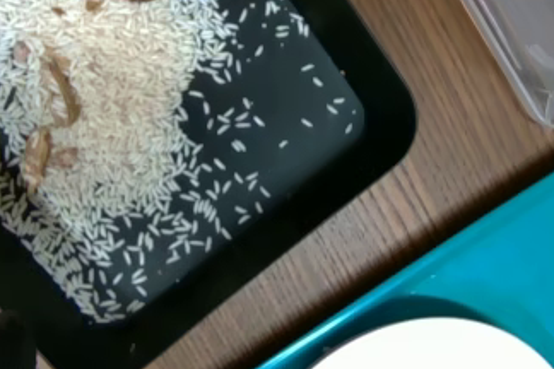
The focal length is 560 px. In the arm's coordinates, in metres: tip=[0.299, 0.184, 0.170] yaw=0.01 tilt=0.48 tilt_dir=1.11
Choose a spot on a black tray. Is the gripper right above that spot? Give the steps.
Black tray: at (100, 352)
Going straight down, the gripper lands at: (216, 205)
Error right in the picture: about -0.051 m
Error up in the picture: about -0.061 m
Picture right, in the arm's axes = (cos(yaw), sin(yaw)) = (cos(0.01), sin(0.01)) = (1.000, 0.010)
Picture up, in the arm's axes = (-sin(yaw), cos(yaw)) = (-0.010, 1.000)
Move = error right * picture right + error up * picture up = -0.051 * (1.000, 0.010) + (-0.061) * (-0.010, 1.000) = (-0.050, -0.062) m
Target = tip + move = (0.299, 0.184) + (-0.050, -0.062) = (0.249, 0.122) m
Distance to move = sqrt((-0.050)^2 + (-0.062)^2) = 0.080 m
Lined up (within 0.02 m)? 0.080 >= 0.02, so no
